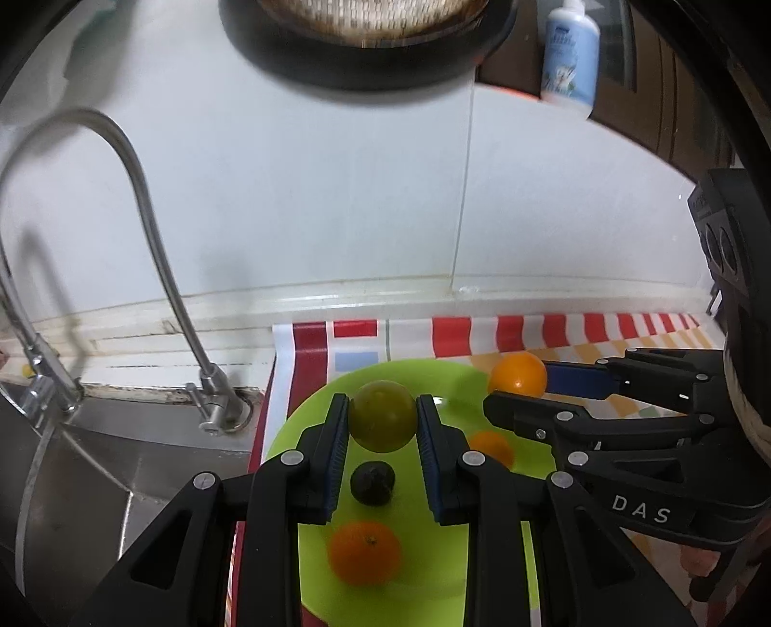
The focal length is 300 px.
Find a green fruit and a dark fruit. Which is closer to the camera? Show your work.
Green fruit: at (381, 412), depth ≈ 10.3 cm
Dark fruit: at (373, 480), depth ≈ 16.1 cm
Comparison: 10.3 < 16.1
Closer: green fruit
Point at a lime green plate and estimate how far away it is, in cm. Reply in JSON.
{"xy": [429, 569], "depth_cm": 13.4}
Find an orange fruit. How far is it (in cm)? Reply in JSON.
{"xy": [362, 552], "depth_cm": 11.8}
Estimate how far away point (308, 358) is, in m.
0.28
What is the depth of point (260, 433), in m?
0.22
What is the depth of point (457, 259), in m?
0.28
